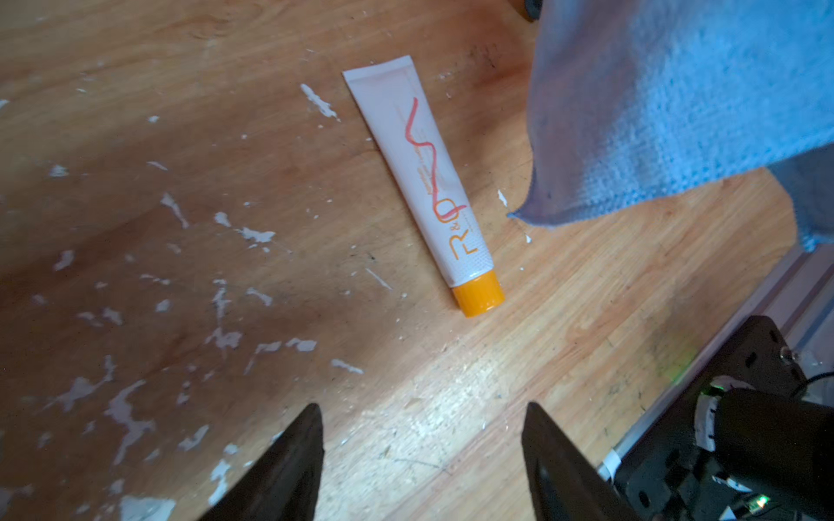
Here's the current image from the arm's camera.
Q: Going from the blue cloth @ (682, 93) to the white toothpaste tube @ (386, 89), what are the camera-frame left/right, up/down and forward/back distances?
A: left by 10.5 cm, up by 5.6 cm, forward by 10.4 cm
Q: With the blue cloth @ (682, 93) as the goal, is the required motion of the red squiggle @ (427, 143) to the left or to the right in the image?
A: right
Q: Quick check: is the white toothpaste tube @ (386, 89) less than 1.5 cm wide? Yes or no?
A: no
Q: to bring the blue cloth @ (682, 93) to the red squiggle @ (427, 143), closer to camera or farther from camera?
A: farther
